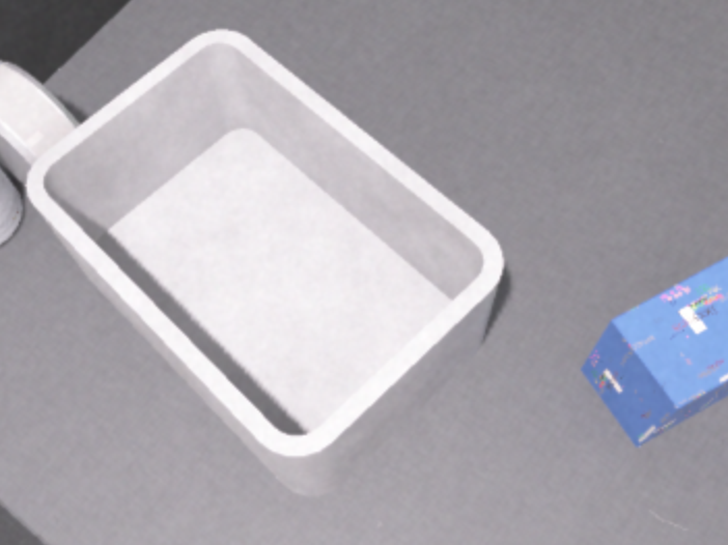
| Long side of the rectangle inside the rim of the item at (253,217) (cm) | 19.5 centimetres |
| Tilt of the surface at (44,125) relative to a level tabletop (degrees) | 41 degrees |
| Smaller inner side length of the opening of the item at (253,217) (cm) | 12.5 centimetres |
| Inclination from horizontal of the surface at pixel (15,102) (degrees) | 16 degrees |
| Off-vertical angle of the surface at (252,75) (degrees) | 1 degree |
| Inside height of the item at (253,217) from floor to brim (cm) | 7.5 centimetres |
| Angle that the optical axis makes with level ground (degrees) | 63 degrees |
